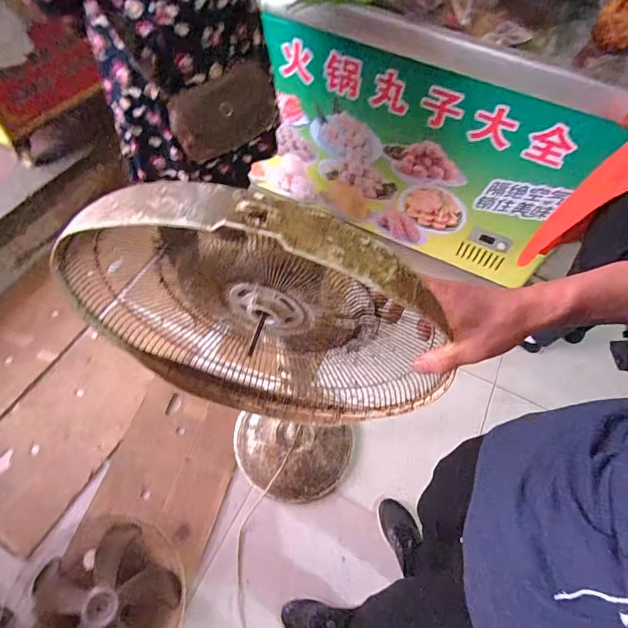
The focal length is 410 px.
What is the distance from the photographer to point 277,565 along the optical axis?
1.156m

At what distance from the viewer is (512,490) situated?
1.506 feet

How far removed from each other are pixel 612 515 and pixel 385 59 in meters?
1.196

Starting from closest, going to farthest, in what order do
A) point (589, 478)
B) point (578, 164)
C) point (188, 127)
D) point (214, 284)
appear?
point (589, 478) → point (214, 284) → point (188, 127) → point (578, 164)

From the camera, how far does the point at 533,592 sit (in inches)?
15.92

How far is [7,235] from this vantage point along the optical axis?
1472mm

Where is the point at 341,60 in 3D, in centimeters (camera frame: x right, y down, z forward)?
(8.0, -74.8, 120.2)

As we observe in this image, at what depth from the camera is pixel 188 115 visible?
871 mm

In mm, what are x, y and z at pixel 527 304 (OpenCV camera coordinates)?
(195, -8, 372)

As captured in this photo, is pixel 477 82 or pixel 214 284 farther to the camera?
pixel 477 82

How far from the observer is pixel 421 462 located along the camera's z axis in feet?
4.017

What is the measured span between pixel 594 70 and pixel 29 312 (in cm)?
189.0

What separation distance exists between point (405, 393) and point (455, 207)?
1042 mm

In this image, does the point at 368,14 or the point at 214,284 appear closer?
the point at 214,284

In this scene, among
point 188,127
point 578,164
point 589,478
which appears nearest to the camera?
point 589,478

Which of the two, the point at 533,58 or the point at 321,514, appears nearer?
the point at 533,58

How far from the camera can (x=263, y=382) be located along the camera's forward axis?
670 mm

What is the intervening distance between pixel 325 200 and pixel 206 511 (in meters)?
1.175

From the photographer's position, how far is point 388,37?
3.630 feet

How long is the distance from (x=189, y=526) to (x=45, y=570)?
35.8cm

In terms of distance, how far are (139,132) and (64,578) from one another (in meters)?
1.109

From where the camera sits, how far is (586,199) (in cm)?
102.8

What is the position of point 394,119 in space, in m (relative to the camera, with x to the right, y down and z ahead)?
(0.249, -0.606, 1.269)
